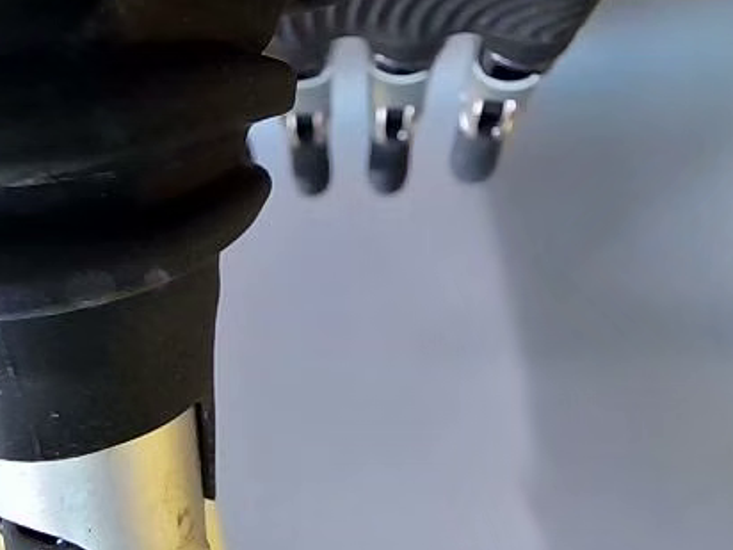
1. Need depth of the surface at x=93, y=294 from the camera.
60 millimetres
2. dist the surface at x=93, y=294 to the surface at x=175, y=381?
27 millimetres
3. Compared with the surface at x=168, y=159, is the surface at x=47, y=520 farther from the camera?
Yes
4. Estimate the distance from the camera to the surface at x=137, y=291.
66 millimetres
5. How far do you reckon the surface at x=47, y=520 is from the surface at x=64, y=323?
38 millimetres
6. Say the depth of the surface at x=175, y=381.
83 millimetres
